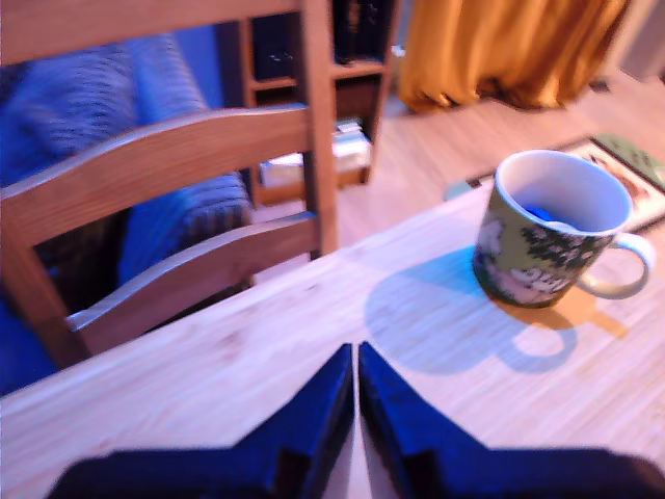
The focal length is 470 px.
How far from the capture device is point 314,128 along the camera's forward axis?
0.48 meters

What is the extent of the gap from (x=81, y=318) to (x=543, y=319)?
393mm

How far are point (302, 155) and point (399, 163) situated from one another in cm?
117.6

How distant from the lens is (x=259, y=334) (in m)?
0.30

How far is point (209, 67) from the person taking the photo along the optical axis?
1277 millimetres

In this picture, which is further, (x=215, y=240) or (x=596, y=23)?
(x=596, y=23)

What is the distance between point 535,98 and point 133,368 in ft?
6.63

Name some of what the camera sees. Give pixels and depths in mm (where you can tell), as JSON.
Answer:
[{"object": "bare worktop", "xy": [261, 355], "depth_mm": 291}, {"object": "coffee cup", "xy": [551, 234], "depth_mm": 274}, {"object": "dark blue plastic coffee capsule", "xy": [540, 215]}, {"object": "chair", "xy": [178, 187], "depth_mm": 435}]

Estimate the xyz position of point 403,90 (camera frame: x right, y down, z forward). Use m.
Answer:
(0.257, -0.619, 1.785)

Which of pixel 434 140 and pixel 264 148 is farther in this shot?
pixel 434 140

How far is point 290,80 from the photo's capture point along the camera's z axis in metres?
1.17

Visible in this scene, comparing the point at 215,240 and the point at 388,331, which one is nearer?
the point at 388,331

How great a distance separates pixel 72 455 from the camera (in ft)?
0.80

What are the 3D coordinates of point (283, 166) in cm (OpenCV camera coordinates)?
(-15.0, -24.7, 132.9)

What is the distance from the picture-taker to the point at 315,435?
81mm

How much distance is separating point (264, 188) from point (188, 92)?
686mm

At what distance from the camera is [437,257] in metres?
0.36

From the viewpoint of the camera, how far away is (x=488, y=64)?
74.10 inches
